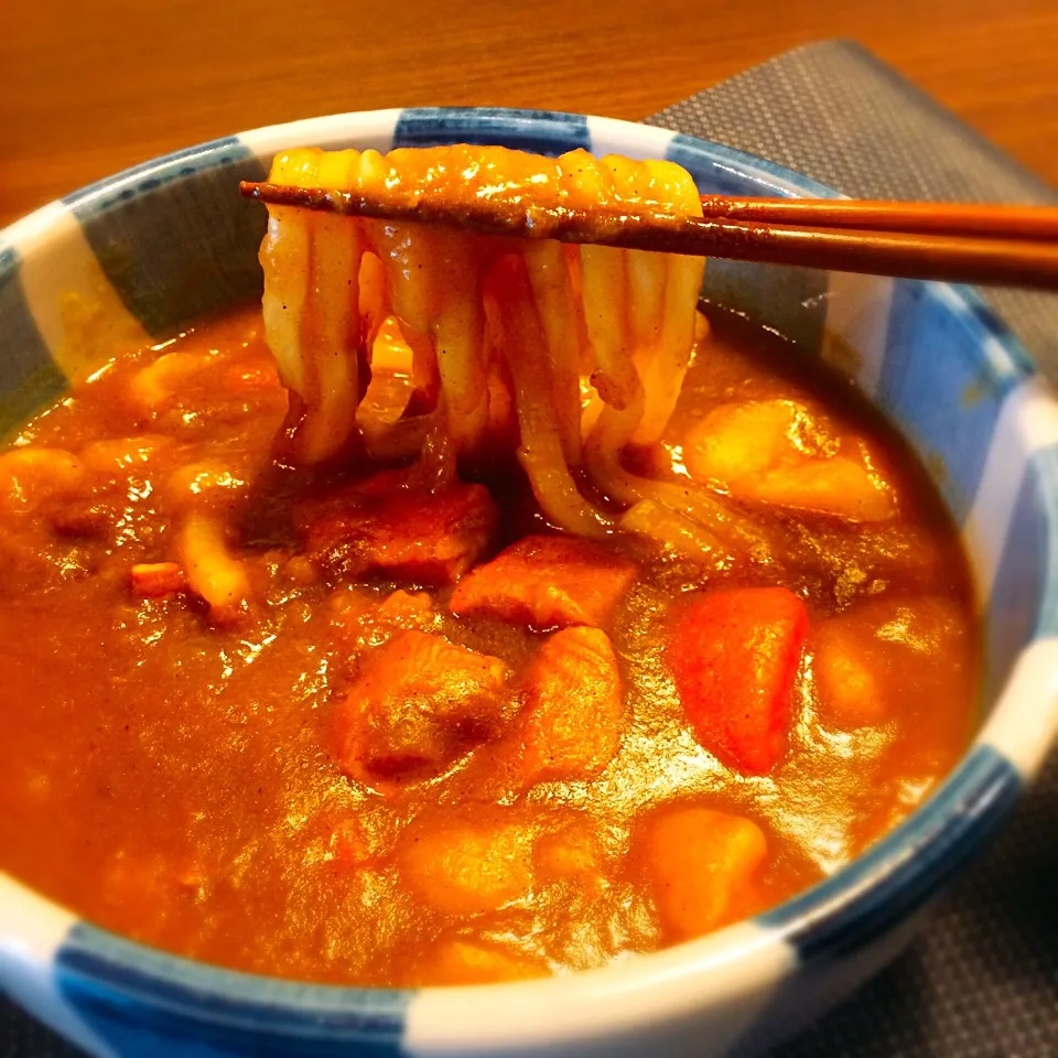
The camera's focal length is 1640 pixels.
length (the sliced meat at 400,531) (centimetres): 3
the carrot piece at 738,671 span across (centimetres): 2
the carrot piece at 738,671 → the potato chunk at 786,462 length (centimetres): 5
